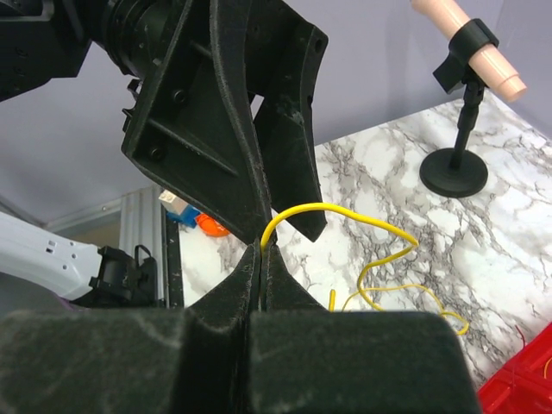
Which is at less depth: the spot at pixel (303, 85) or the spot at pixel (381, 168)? spot at pixel (303, 85)
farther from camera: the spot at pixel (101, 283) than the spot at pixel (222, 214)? Yes
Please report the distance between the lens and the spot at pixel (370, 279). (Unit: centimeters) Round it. 52
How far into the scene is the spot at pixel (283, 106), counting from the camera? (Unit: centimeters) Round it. 20
